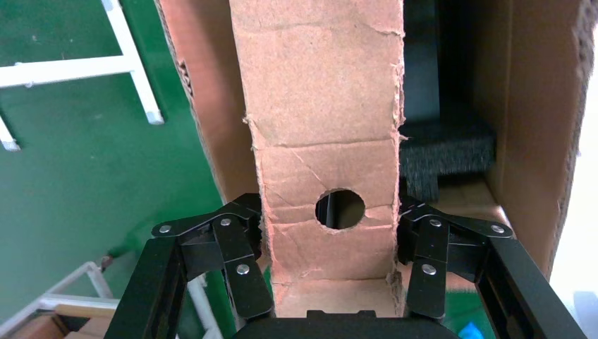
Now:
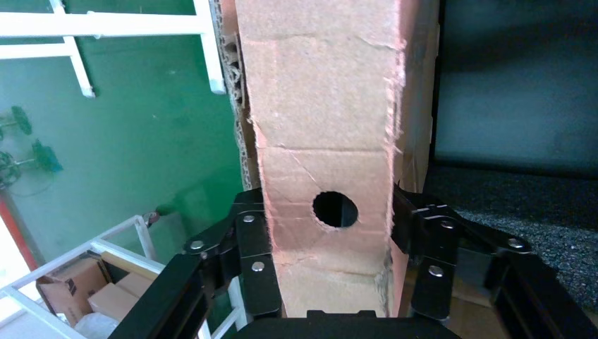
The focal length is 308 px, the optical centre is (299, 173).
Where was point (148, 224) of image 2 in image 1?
[102, 269]
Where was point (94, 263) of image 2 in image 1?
[48, 320]
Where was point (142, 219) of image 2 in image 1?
[95, 265]
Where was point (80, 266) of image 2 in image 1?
[31, 327]
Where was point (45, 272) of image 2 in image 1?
out of view
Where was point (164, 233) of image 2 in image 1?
[121, 276]
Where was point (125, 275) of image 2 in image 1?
[85, 322]
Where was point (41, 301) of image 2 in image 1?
out of view
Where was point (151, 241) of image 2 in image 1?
[107, 286]
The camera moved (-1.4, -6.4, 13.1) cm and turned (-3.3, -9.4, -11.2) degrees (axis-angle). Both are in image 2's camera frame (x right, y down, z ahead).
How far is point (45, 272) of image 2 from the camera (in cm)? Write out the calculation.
Same point in image 1: out of view, so can't triangulate
Depth by eye ~ 138.4 cm
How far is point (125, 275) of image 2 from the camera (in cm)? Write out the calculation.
Same point in image 1: (85, 322)
Lens distortion: small
Corrected for the turn = (85, 322) rotated by (3.3, 9.4, 11.2) degrees = (136, 254)
Disparity in y = 254 - 275 = -21 px
Pixels from centre = 254 - 173 = 81 px
Depth = (focal length * move down - pixels from centre * move ahead) / disparity = (308 * (-6.4) - 81 * 13.1) / (-21) = (-1971.2 - 1061.1) / (-21) = -3032.3 / (-21) = 144.4 cm
